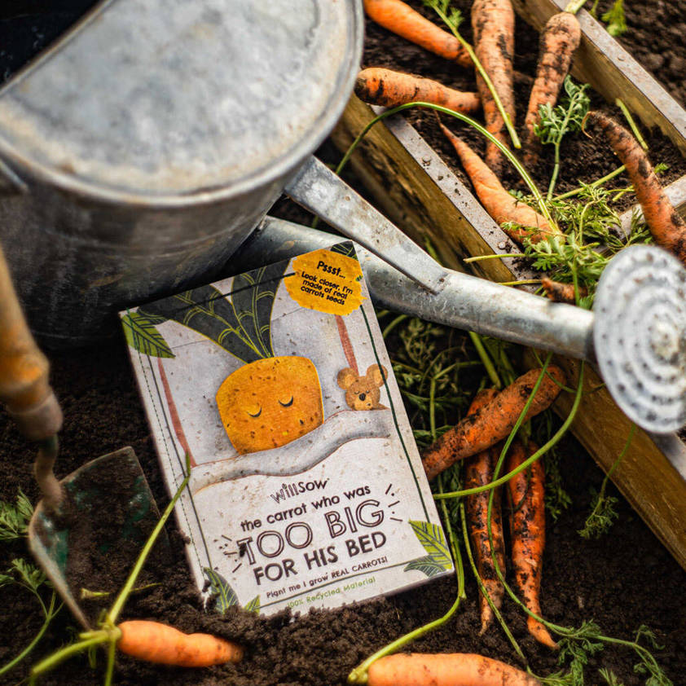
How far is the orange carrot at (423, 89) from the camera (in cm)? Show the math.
Edges: (356, 81), (478, 108)
True size ≈ 5.6 cm
Apparent size = √((478 − 356)² + (108 − 81)²) = 125 px
Focal length ≈ 1430 px
Depth = focal length × true size / apparent size = 1430 × 5.6 / 125 = 64.1 cm
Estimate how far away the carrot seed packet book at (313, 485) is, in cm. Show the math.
Edges: (232, 276), (334, 607)
True size ≈ 14.5 cm
Apparent size = √((334 − 232)² + (607 − 276)²) = 346 px
Depth = focal length × true size / apparent size = 1430 × 14.5 / 346 = 59.9 cm
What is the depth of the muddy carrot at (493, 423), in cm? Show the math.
Edges: (424, 470), (562, 372)
True size ≈ 7.4 cm
Apparent size = √((562 − 424)² + (470 − 372)²) = 169 px
Depth = focal length × true size / apparent size = 1430 × 7.4 / 169 = 62.6 cm
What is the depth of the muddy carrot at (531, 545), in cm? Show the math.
Edges: (522, 444), (537, 640)
True size ≈ 8.6 cm
Apparent size = √((537 − 522)² + (640 − 444)²) = 197 px
Depth = focal length × true size / apparent size = 1430 × 8.6 / 197 = 62.4 cm
